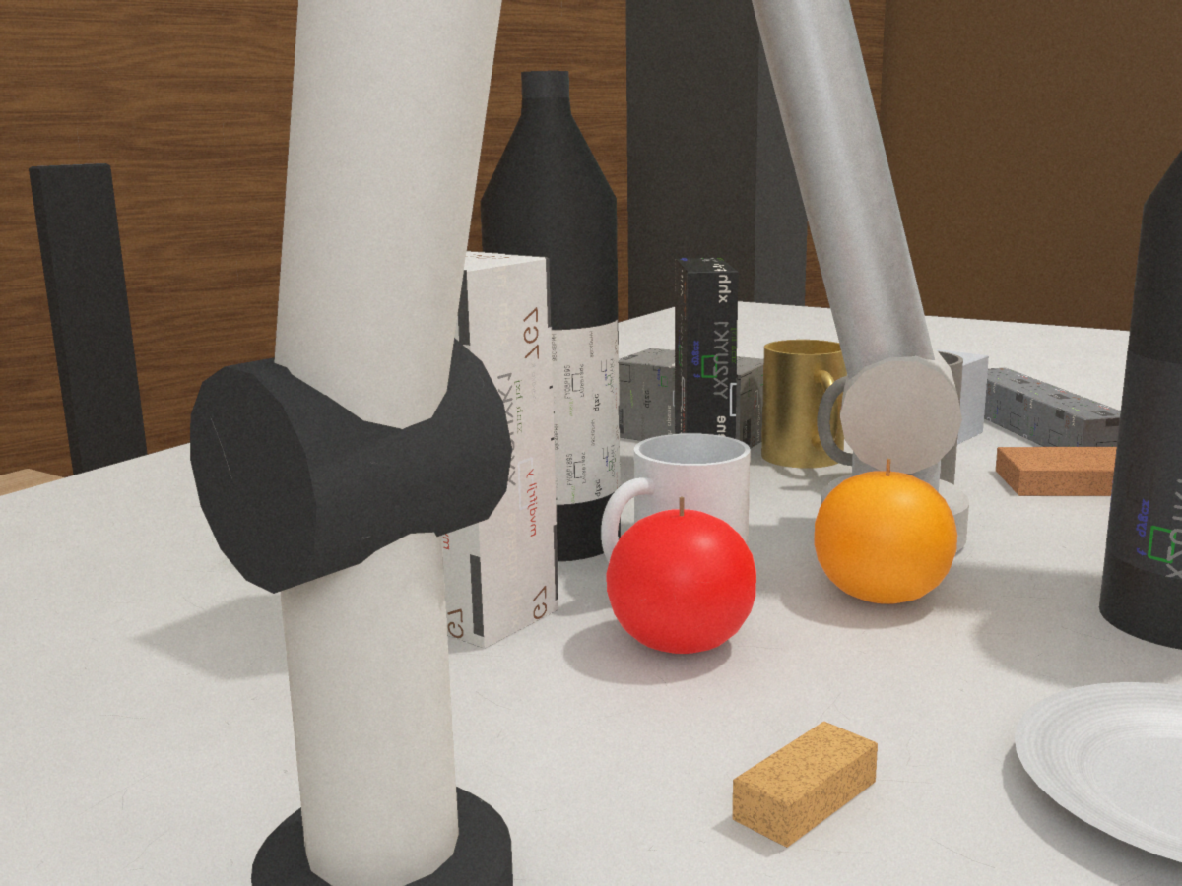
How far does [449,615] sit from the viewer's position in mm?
642

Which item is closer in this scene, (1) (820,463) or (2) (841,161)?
(2) (841,161)

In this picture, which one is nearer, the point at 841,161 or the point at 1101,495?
the point at 841,161

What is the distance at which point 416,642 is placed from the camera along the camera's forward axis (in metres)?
0.36

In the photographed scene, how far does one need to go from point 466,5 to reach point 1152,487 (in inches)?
18.87

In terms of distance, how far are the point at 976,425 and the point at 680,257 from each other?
134.7 centimetres

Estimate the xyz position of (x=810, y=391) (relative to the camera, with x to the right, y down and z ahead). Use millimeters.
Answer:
(179, -42, 930)

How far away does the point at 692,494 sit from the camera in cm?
67.0

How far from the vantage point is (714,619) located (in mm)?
588

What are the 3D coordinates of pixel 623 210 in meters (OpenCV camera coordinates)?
(0.116, -0.821, 4.015)

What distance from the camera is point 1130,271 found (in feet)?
12.67

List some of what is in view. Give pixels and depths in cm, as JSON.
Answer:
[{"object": "box", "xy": [1048, 411], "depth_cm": 98.5}]

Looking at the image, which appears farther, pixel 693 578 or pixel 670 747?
pixel 693 578

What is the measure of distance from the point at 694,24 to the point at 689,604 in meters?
1.83

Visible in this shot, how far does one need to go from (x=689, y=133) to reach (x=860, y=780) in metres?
1.91

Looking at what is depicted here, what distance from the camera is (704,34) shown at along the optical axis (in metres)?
2.17

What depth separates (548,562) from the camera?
66.4cm

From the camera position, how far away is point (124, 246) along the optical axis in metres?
3.11
